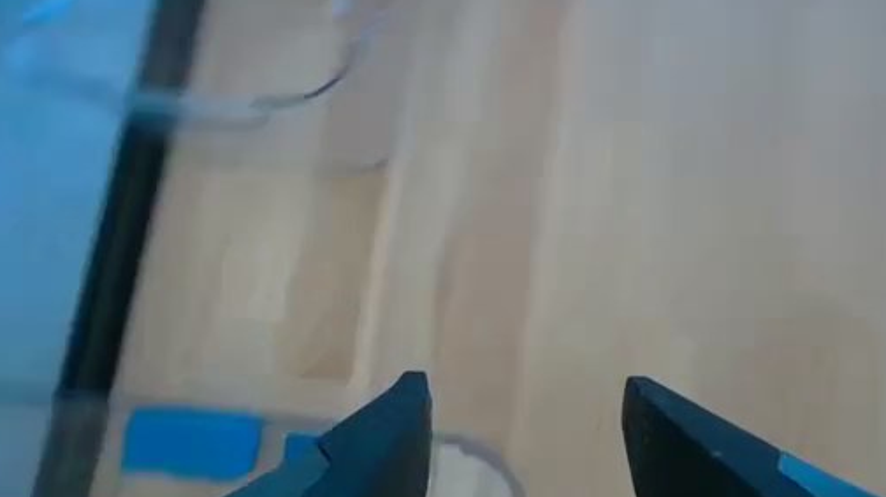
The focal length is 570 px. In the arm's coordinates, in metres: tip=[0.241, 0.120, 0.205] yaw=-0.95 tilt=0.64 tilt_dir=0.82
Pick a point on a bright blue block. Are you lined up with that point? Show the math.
Bright blue block: at (192, 441)
Going straight down, the gripper lands at: (554, 440)
Error right in the picture ≈ -0.193 m
Error up in the picture ≈ -0.001 m
Picture right, in the arm's axes = (cos(yaw), sin(yaw)) = (cos(-0.95), sin(-0.95)) = (0.582, -0.813)
Picture up, in the arm's axes = (-sin(yaw), cos(yaw)) = (0.813, 0.582)
Move = error right × picture right + error up × picture up = -0.193 × (0.582, -0.813) + (-0.001) × (0.813, 0.582) = (-0.113, 0.156) m
Goal = tip + move = (0.241, 0.120) + (-0.113, 0.156) = (0.128, 0.276) m
Distance to move = √((-0.113)² + 0.156²) = 0.193 m
Lined up (within 0.02 m)? 0.193 ≥ 0.02, so no
